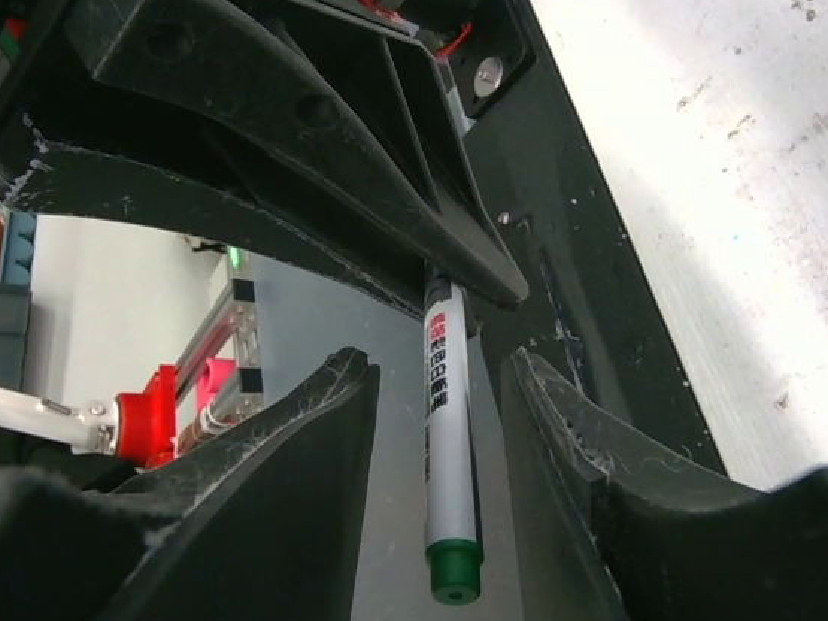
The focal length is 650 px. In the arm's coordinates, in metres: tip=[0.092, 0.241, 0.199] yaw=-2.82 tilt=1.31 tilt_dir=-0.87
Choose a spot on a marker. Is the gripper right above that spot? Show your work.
Marker: at (452, 524)
Going straight down, the gripper lands at: (437, 361)
Gap right in the image ~ 0.029 m
Gap up in the image ~ -0.032 m
Image right, in the arm's axes = (cos(yaw), sin(yaw)) = (cos(-2.82), sin(-2.82)) = (-0.949, -0.316)
Image up, in the arm's axes = (-sin(yaw), cos(yaw)) = (0.316, -0.949)
Move = gap right * image right + gap up * image up = 0.029 * (-0.949, -0.316) + (-0.032) * (0.316, -0.949) = (-0.038, 0.021) m
New position = tip + move = (0.092, 0.241) + (-0.038, 0.021) = (0.054, 0.262) m
Length of the move = sqrt((-0.038)**2 + 0.021**2) = 0.043 m
Lined up (within 0.02 m)? 0.043 >= 0.02, so no
